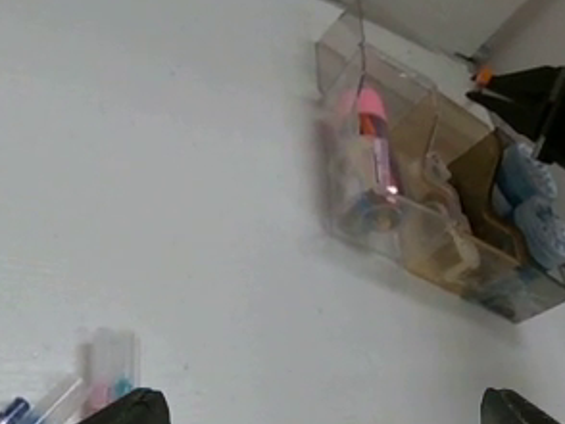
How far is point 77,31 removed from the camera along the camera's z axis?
0.514 meters

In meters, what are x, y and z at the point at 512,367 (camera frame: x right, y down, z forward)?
(0.193, 0.130, 0.608)

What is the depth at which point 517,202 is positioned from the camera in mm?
642

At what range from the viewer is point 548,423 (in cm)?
11.2

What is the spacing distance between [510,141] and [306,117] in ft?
0.639

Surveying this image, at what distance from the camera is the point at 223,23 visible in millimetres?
628

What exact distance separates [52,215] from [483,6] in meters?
0.653

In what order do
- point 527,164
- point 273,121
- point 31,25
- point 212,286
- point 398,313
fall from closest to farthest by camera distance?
1. point 212,286
2. point 31,25
3. point 398,313
4. point 273,121
5. point 527,164

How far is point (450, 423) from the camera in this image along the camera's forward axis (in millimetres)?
516

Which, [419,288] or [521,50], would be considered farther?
[521,50]

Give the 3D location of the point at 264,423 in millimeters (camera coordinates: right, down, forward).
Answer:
(-10, 119, 415)

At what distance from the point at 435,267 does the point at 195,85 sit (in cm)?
22.8

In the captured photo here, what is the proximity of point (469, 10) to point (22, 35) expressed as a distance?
57.7 centimetres

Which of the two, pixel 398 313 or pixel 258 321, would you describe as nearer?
pixel 258 321

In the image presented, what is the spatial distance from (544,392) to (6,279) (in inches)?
17.78

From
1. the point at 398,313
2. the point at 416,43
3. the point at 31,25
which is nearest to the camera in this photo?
the point at 31,25

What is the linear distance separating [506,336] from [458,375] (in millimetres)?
98

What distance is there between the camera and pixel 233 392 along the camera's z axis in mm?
415

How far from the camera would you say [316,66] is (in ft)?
2.244

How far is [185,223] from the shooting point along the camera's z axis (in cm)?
47.2

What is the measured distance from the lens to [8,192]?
40.5cm

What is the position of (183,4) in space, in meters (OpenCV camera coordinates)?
(-0.073, -0.155, 0.608)
